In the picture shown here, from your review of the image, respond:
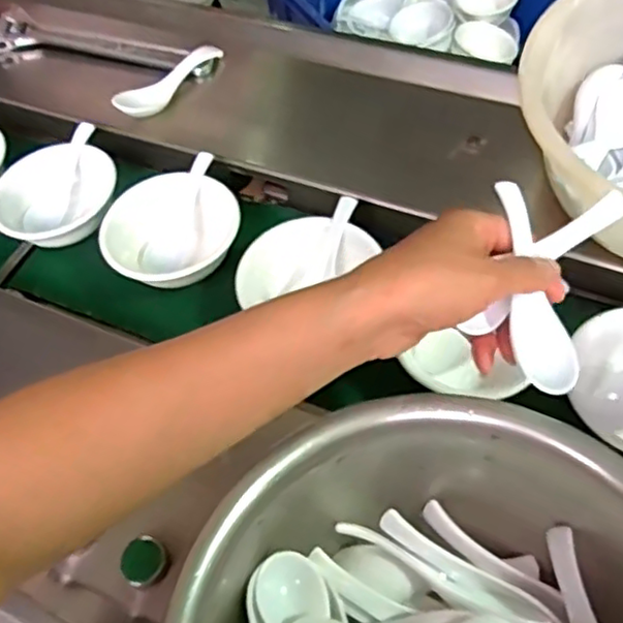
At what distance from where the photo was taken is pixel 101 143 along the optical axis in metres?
0.628

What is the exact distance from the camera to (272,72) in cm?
70.9

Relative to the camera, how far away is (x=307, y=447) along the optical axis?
1.154 feet

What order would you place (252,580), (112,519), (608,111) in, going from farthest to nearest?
(608,111), (252,580), (112,519)

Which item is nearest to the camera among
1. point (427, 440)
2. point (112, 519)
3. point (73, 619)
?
point (112, 519)

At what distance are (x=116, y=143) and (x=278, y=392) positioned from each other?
405 mm

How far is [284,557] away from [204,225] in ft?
1.035

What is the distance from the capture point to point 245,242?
55.6 cm

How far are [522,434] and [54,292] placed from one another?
421 mm

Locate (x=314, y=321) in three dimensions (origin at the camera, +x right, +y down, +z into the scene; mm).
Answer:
(1, 5, 308)

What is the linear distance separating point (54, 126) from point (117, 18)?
0.471 feet

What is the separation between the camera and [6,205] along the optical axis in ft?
1.995

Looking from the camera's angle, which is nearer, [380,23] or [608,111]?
[608,111]

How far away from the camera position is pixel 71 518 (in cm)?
28.3

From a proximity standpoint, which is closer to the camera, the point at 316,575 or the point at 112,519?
the point at 112,519

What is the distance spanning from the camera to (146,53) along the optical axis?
69.9 centimetres

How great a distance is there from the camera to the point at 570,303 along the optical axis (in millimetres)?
542

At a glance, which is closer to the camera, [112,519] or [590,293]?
[112,519]

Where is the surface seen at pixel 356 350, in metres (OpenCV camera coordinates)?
(0.022, 0.019, 0.327)

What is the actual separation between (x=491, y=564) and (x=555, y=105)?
363 millimetres

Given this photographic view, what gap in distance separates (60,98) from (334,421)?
0.556 metres

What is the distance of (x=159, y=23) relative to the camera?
74.7 cm

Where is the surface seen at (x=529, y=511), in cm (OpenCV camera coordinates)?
(12.3, 11.3, 38.6)
